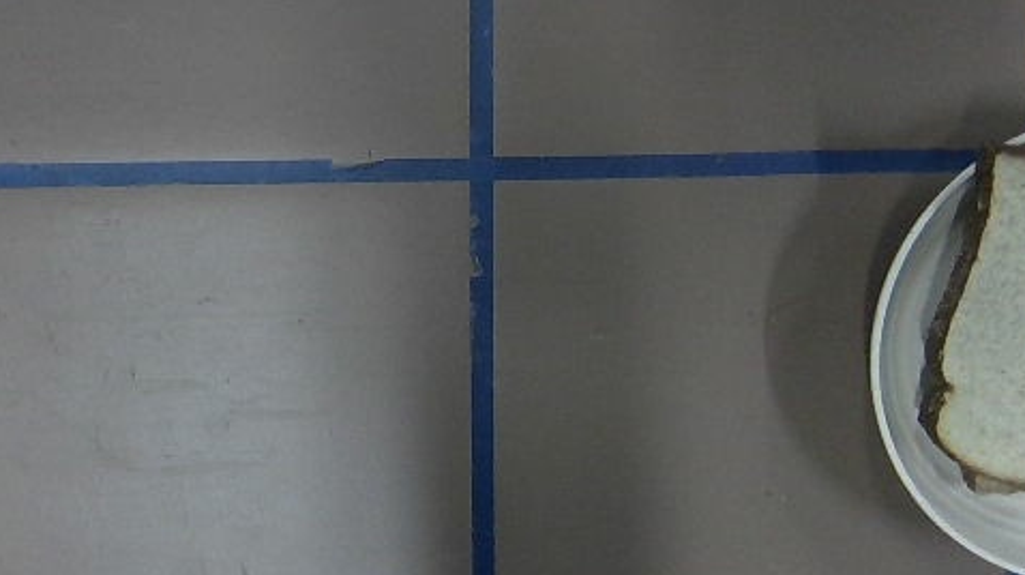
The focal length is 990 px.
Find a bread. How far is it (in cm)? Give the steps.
Location: (1004, 400)
Edge pixels: (1003, 149), (1003, 490)
Size in pixels = 490 - 149 = 341 px
True size ≈ 14.6 cm
Depth = focal length * true size / size in pixels = 990 * 14.6 / 341 = 42.4 cm
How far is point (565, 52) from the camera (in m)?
0.42
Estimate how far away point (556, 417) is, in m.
0.44
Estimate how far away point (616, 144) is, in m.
0.43
